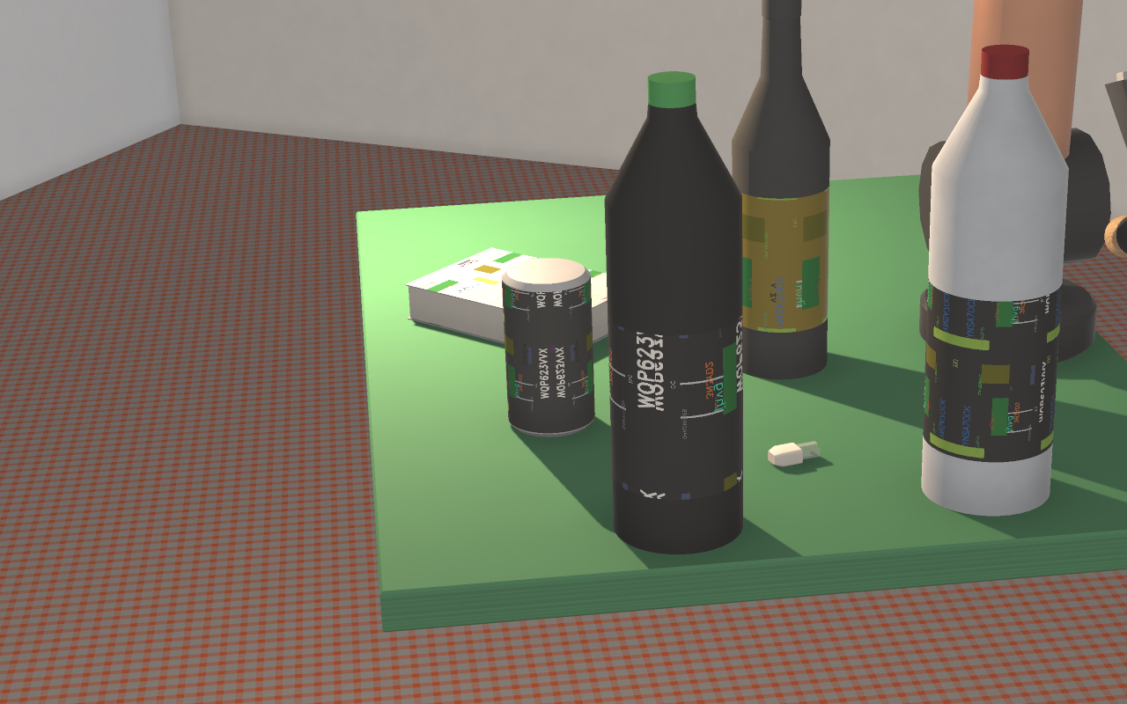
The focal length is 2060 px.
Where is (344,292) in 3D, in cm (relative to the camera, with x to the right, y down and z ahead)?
(-48.5, -13.2, 456.0)

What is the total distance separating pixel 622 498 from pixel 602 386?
0.899 ft

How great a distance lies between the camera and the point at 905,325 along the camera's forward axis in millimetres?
1733

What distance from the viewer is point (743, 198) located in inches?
62.67

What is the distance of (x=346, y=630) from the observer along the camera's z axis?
3.136 metres

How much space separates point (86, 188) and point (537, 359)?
4.078m

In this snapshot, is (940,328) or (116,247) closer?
(940,328)

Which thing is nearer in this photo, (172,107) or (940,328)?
(940,328)

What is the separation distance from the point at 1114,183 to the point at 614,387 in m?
3.708

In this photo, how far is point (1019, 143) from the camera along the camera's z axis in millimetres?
1311

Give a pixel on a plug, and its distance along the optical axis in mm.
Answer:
(792, 453), 1475 mm

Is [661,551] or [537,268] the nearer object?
[661,551]

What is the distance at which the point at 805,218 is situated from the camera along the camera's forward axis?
5.199 feet

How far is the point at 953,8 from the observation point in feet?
15.849

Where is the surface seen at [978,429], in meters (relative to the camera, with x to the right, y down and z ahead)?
(0.277, 0.052, 1.373)

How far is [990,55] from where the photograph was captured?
1312 mm

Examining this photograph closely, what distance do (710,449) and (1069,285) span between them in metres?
0.509

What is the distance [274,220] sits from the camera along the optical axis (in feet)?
16.633

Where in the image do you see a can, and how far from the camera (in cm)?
(548,347), 151.0 cm
